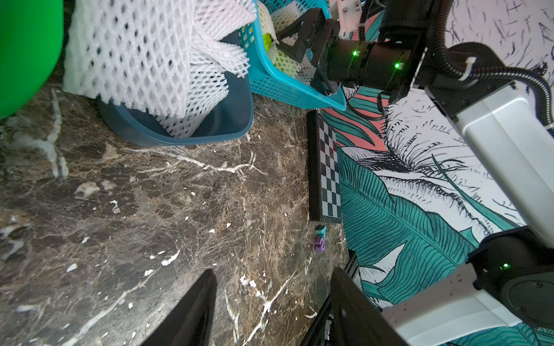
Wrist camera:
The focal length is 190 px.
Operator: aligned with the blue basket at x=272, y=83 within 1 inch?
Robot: no
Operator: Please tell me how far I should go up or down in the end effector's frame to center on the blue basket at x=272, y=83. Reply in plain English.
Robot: The gripper should go 2.5 inches up.
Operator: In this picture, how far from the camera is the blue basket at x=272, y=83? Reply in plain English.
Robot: I'd estimate 11.3 inches.
